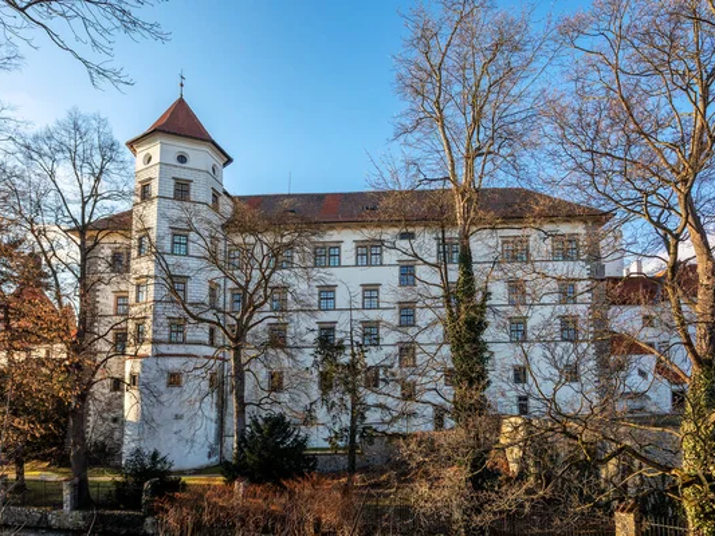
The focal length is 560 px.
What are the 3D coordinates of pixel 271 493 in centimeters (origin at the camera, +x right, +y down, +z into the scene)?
(-231, 607, 1494)

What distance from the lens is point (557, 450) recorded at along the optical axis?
12.7 metres

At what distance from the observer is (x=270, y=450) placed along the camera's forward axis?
17587mm

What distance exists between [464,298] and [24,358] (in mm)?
10868

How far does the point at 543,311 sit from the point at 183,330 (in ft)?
59.9

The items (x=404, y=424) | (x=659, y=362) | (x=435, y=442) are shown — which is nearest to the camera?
(x=659, y=362)

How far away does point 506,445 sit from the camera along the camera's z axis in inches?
416

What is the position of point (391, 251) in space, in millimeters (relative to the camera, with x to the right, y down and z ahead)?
(1839, -922, 30797)

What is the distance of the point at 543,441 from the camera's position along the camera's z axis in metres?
12.0

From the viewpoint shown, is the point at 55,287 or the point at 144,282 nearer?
the point at 55,287

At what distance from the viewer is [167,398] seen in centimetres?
2541

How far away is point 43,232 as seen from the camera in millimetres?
17573

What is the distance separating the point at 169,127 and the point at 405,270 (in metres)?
14.3

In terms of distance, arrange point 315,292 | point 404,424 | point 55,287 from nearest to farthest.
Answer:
point 55,287
point 404,424
point 315,292

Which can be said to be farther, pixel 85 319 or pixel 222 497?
pixel 85 319

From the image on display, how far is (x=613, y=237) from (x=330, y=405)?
1341 cm

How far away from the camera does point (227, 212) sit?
30144 millimetres

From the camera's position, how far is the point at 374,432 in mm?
18820

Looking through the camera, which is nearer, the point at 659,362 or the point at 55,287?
the point at 659,362

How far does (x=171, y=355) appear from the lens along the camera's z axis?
25.8 metres

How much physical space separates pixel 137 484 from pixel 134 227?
38.2ft

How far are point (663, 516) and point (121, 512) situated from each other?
1298 centimetres

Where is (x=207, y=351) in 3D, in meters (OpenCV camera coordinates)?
(-7.47, 4.17, 27.58)
